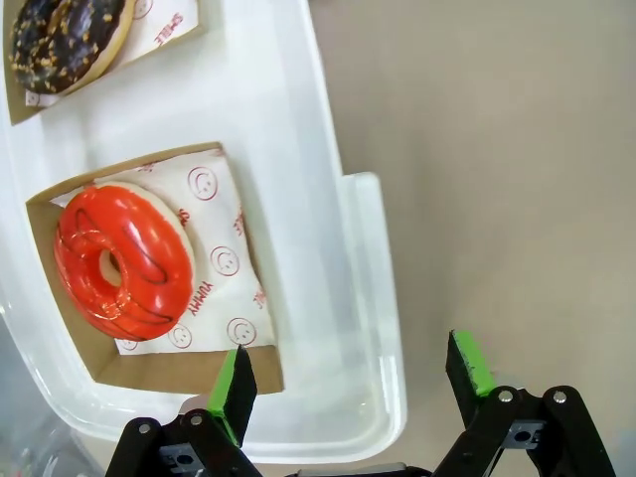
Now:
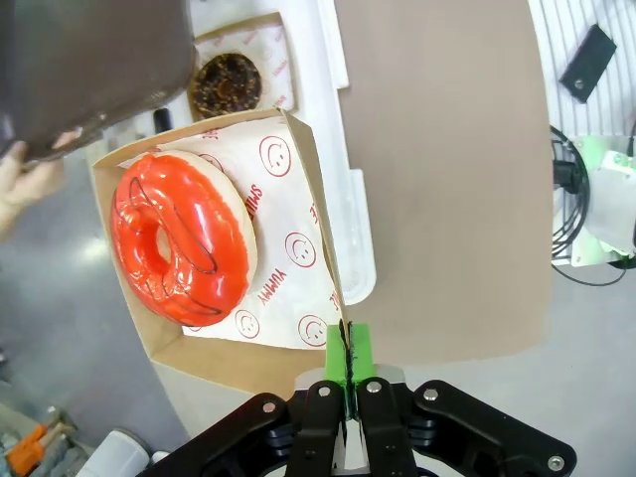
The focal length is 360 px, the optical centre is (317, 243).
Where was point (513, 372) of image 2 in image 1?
hidden
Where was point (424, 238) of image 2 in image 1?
[507, 321]
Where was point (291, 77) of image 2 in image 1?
out of view
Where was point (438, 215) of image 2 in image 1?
[539, 272]
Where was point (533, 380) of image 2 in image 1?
hidden
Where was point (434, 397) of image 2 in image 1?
on the gripper
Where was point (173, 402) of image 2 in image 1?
hidden
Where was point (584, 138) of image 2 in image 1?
out of view
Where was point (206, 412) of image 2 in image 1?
hidden
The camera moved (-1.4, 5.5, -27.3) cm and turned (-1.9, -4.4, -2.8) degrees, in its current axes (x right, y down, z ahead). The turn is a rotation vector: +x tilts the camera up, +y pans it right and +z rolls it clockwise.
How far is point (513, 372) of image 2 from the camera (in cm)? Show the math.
Same point in image 1: hidden, so can't triangulate
Depth by eye ≈ 130.8 cm
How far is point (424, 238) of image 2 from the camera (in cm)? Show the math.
Same point in image 1: (507, 321)
Lens distortion: too large to triangulate
Depth by eye ≈ 46.0 cm
